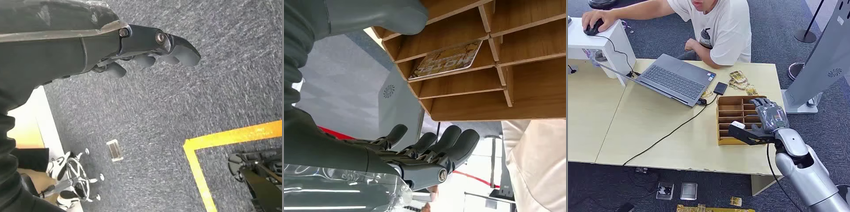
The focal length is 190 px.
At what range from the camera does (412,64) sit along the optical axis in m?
0.186

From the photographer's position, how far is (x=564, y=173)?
0.316m

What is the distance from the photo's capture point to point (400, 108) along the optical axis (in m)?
1.120

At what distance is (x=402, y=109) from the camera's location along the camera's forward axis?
1.121 meters

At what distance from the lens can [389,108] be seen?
3.662 ft

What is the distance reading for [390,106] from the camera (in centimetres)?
112.1

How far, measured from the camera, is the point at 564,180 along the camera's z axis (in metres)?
0.315
